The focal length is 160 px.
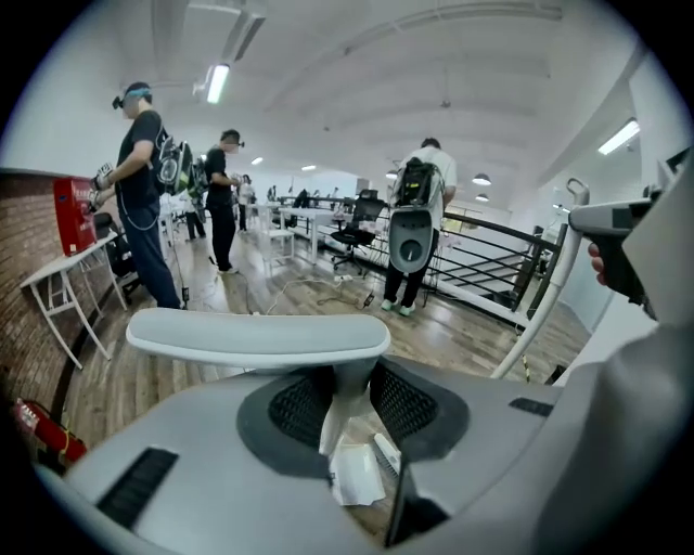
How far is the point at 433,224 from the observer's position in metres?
1.099

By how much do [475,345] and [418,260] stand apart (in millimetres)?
940

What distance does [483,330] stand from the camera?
134.3 cm

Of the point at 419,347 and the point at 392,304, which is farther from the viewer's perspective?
the point at 392,304

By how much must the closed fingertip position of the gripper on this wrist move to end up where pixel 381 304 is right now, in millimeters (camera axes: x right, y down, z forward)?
(324, 243, 1543)

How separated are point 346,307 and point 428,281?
126.9 centimetres

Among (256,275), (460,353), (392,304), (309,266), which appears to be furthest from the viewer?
(309,266)

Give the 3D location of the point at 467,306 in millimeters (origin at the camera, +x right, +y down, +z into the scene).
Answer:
(1454, 379, 1732)

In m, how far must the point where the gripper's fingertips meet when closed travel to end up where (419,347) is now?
1.281

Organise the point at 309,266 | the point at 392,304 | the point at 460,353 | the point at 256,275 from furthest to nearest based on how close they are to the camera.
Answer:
1. the point at 309,266
2. the point at 256,275
3. the point at 392,304
4. the point at 460,353

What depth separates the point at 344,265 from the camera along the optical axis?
2475 mm

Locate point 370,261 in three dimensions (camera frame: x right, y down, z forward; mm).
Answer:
(341, -216, 2584)

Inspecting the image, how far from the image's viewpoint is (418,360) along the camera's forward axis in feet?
3.437

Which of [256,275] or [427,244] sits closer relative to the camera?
[427,244]

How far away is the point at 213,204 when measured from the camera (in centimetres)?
139.5

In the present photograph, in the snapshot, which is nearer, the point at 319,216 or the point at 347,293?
the point at 347,293

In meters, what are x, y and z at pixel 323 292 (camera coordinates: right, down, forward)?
(-0.273, 0.182, 1.753)

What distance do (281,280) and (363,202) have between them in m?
1.604

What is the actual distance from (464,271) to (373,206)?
1536 mm

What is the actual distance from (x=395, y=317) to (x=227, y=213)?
210.6 centimetres

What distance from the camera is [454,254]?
188.3cm

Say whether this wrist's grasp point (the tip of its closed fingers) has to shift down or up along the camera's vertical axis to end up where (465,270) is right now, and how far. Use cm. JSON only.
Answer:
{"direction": "up", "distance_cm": 11.7}

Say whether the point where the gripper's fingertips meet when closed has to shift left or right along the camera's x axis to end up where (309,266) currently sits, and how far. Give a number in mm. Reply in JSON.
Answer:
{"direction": "left", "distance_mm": 577}

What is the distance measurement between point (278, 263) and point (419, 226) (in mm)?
1947

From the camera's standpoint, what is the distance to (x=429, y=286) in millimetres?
2035

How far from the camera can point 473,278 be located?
6.052 feet

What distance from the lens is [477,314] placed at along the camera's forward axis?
61.91 inches
